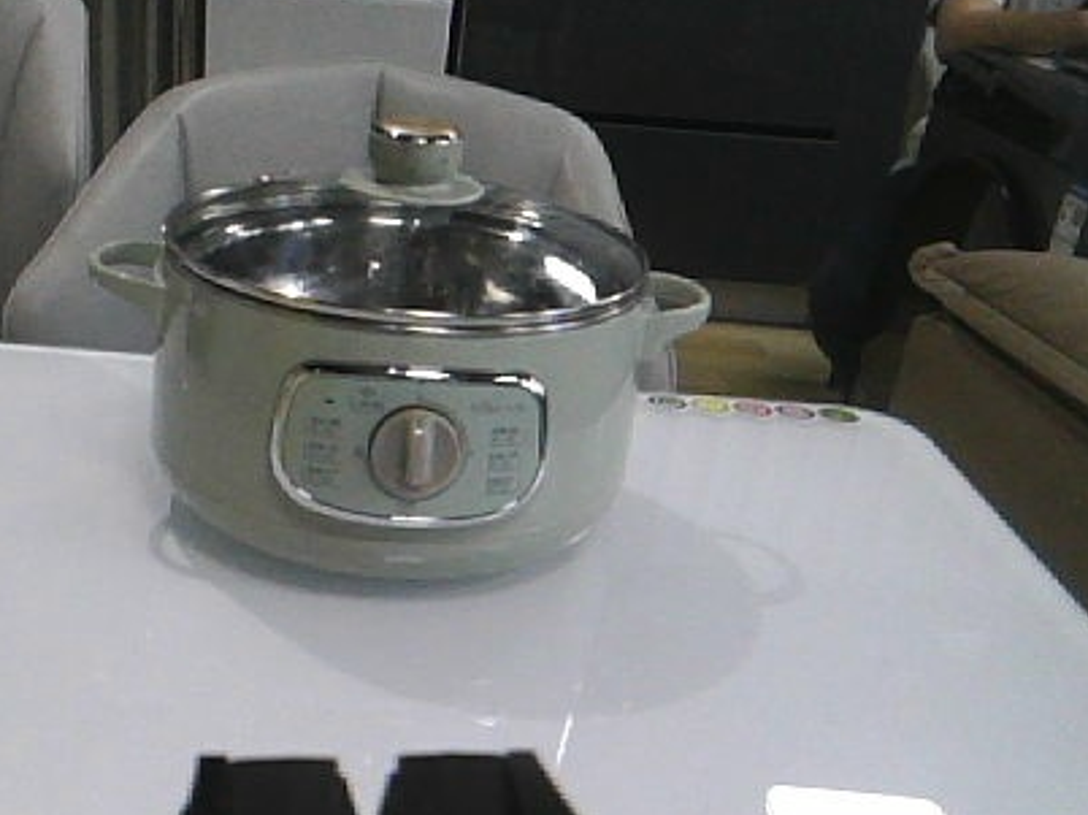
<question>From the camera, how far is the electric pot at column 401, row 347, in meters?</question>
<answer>0.561</answer>
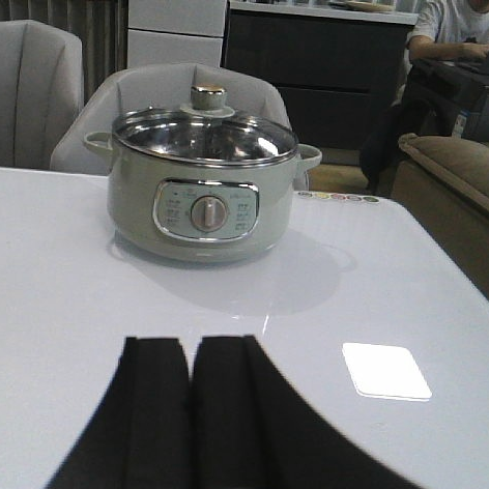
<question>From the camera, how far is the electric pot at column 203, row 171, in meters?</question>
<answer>0.558</answer>
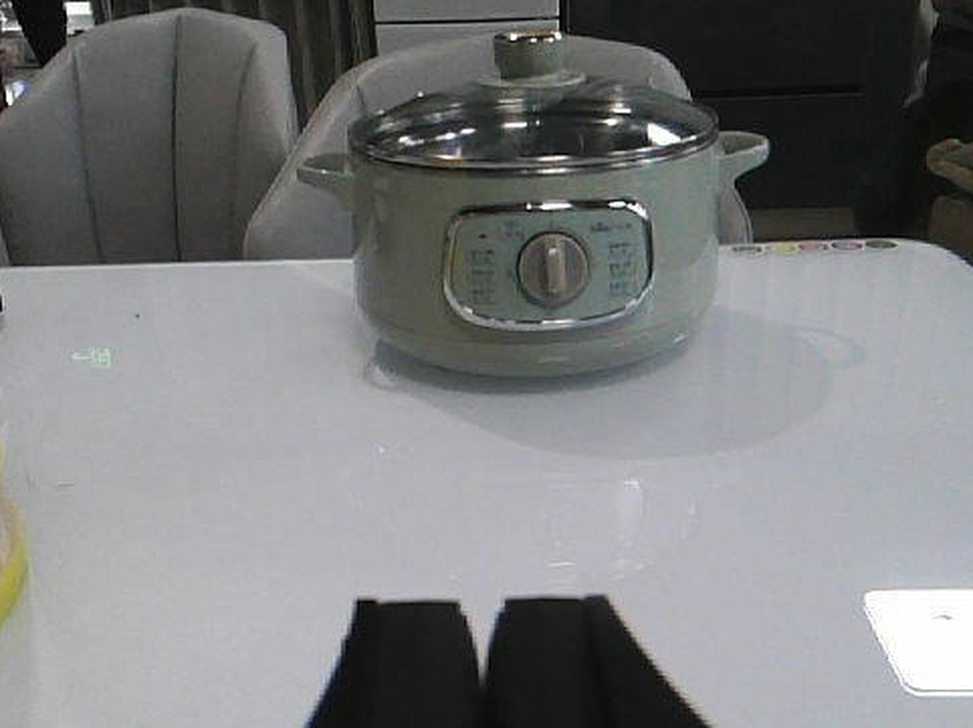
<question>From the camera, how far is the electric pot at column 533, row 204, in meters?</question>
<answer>0.554</answer>
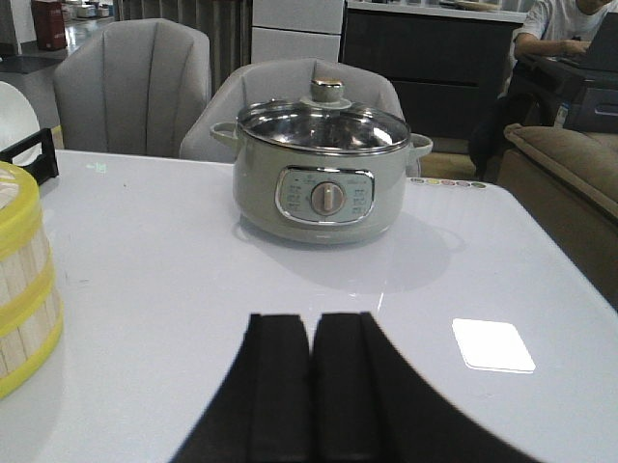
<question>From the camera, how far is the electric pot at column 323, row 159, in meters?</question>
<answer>0.559</answer>
